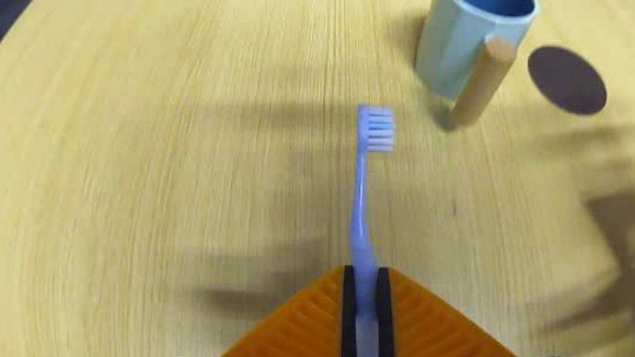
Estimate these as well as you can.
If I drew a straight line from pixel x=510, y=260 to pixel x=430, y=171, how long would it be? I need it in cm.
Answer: 9.9 cm
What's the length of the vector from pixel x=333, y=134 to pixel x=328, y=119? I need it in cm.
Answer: 1.6 cm
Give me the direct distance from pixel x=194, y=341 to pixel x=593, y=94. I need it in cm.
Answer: 42.3 cm
